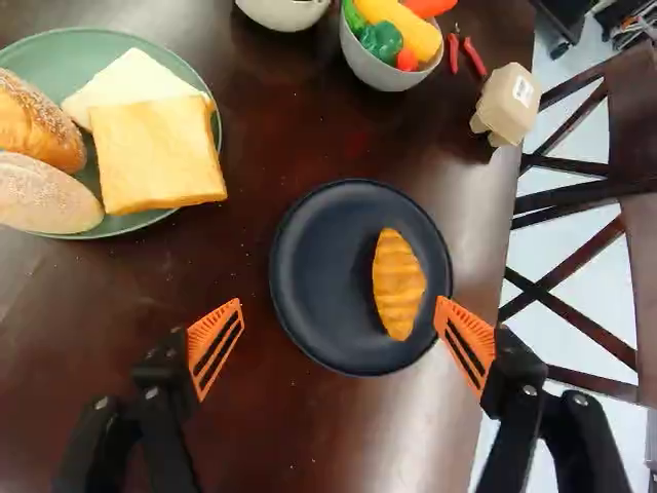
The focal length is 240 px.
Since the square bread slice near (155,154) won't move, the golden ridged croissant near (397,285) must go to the left in the image to meet it.
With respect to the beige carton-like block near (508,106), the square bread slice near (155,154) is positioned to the left in the frame.
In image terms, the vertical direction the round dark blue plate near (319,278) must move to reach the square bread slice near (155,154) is up.
